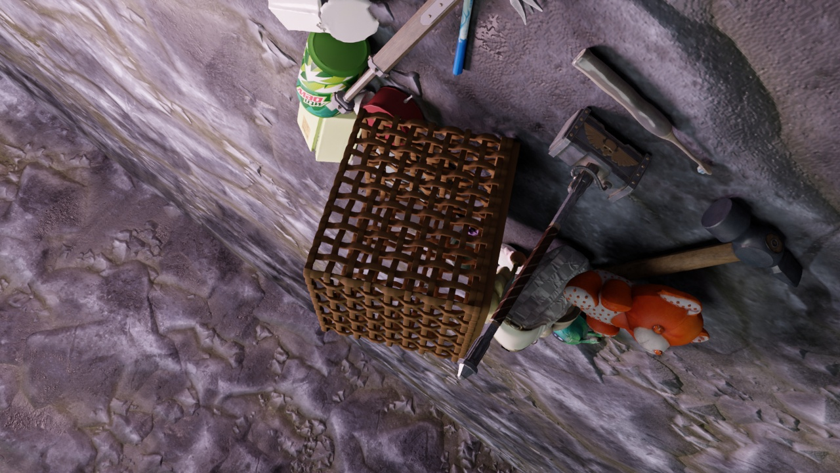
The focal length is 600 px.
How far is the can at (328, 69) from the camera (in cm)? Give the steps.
Edges: (340, 41), (320, 117)
True size parallel to the image plane ≈ 10.9 cm
Apparent size = √((340 − 320)² + (117 − 41)²) = 79 px
Distance = focal length × true size / apparent size = 600 × 10.9 / 79 = 82.8 cm
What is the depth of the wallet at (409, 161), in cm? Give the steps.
Edges: (380, 183), (453, 163)
True size parallel to the image plane ≈ 12.2 cm
Apparent size = √((453 − 380)² + (183 − 163)²) = 76 px
Distance = focal length × true size / apparent size = 600 × 12.2 / 76 = 96.3 cm
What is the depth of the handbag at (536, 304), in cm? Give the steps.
Edges: (507, 244), (507, 350)
True size parallel to the image plane ≈ 16.2 cm
Apparent size = 350 − 244 = 106 px
Distance = focal length × true size / apparent size = 600 × 16.2 / 106 = 91.7 cm
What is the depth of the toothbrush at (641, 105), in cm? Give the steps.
Edges: (577, 54), (711, 171)
True size parallel to the image plane ≈ 17.9 cm
Apparent size = √((711 − 577)² + (171 − 54)²) = 178 px
Distance = focal length × true size / apparent size = 600 × 17.9 / 178 = 60.3 cm
